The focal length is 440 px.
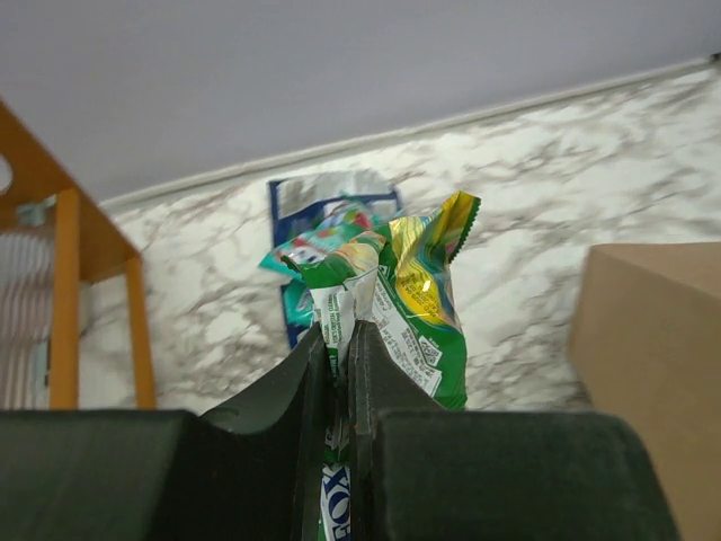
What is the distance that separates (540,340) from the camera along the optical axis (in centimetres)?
50.0

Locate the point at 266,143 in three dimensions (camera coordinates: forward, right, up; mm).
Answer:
(696, -155, 209)

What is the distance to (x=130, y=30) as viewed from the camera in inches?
20.64

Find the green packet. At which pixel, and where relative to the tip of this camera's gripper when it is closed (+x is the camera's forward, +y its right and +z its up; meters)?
(414,296), offset (0.045, 0.029, 0.010)

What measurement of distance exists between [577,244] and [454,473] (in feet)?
1.96

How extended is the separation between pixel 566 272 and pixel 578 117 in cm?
29.5

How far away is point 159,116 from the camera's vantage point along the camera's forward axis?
24.46 inches

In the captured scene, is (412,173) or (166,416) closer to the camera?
(166,416)

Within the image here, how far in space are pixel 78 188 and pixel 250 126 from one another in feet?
0.85

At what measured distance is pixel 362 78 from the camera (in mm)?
639

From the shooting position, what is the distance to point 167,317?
0.57 m

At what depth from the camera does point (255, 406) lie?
0.256 feet

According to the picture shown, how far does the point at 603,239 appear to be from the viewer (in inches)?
22.11

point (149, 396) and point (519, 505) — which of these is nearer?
point (519, 505)

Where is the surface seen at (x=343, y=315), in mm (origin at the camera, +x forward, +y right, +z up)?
(129, -6, -11)

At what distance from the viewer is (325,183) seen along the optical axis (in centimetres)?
61.0

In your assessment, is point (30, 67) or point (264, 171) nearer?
point (30, 67)

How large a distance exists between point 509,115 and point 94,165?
0.65m
